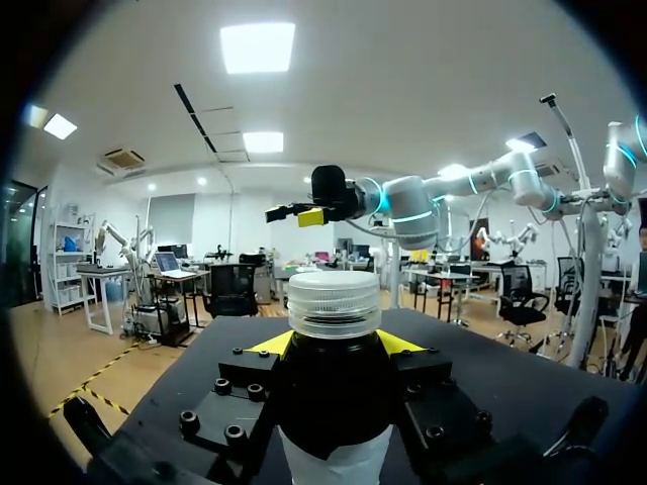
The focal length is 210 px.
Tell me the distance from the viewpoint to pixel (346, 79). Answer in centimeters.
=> roughly 147.0cm
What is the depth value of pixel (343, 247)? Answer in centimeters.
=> roughly 473.4cm
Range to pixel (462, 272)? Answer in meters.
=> roughly 2.682m
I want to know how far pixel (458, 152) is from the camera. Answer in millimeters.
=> roughly 2603mm
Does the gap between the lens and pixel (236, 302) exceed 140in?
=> nope
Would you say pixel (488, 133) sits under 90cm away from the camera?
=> nope
